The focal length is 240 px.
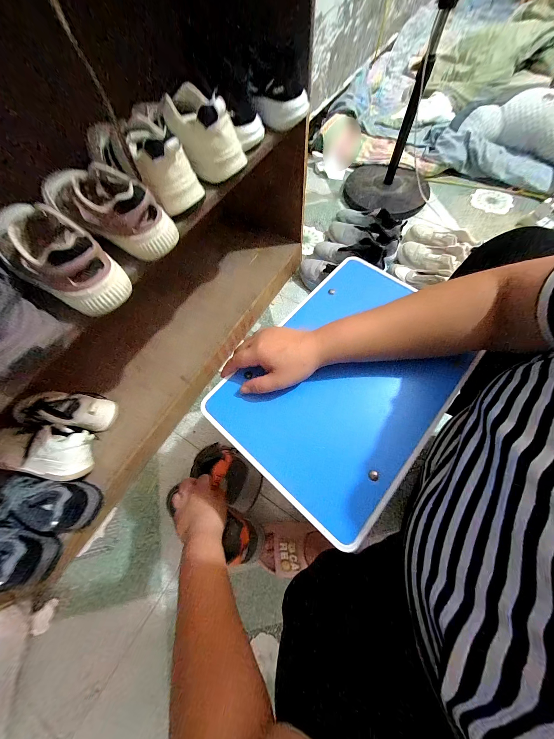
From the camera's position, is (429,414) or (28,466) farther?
(28,466)

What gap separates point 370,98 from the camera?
1.176 meters

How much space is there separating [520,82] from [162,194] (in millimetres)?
1767

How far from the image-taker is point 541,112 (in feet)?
3.013

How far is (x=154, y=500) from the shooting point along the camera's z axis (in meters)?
0.673

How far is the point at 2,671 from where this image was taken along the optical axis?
482mm

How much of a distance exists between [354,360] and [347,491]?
15.0 centimetres

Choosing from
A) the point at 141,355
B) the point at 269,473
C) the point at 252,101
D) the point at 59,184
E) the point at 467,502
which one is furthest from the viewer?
the point at 141,355

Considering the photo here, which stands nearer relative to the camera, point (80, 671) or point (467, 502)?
point (467, 502)

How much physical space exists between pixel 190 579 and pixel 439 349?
403mm

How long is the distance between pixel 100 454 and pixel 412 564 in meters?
0.712

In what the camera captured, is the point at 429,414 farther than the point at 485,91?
No

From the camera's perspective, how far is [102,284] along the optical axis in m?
0.320

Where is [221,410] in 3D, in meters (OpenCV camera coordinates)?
(-0.071, 0.053, 0.310)

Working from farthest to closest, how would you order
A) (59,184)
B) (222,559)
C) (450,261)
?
(450,261) → (59,184) → (222,559)

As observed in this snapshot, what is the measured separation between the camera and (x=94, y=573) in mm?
613

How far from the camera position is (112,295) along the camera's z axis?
334 millimetres

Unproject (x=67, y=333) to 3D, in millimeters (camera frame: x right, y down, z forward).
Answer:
(-290, -50, 335)

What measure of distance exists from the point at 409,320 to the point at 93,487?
2.488ft

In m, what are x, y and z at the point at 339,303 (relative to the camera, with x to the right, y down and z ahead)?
(0.097, -0.102, 0.376)

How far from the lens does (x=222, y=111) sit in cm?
37.6

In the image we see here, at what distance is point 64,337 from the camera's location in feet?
1.079

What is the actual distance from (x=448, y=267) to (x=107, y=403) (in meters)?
1.114
